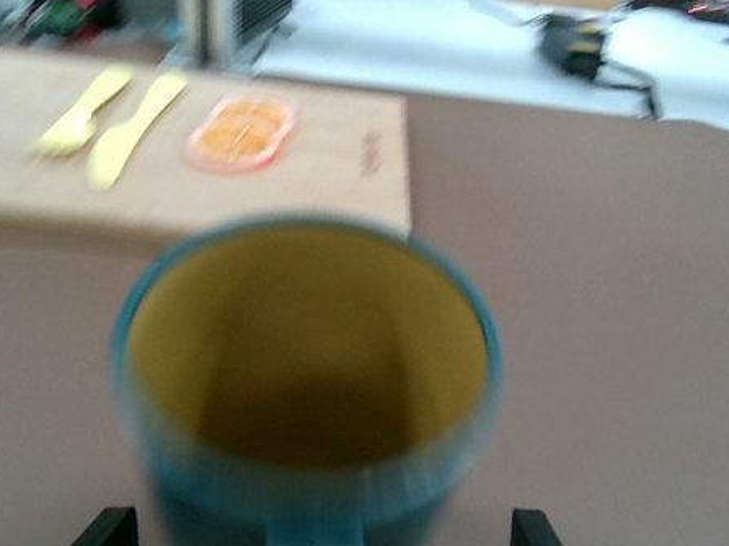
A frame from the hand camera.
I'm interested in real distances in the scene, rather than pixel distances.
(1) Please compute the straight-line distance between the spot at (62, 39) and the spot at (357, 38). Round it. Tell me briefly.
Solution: Looks like 31 centimetres.
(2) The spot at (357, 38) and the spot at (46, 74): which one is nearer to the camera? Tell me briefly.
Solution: The spot at (46, 74) sits closer.
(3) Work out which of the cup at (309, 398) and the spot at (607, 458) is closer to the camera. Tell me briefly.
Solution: the cup at (309, 398)
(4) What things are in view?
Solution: A blue cup with a yellowish inside, a wooden board, a yellow fork and knife, an orange slice, and some blurry dark items and cables in the background.
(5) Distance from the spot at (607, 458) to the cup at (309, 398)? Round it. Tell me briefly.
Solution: 13 centimetres or so.
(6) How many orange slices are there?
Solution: One orange slice
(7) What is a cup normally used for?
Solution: Holding drinks
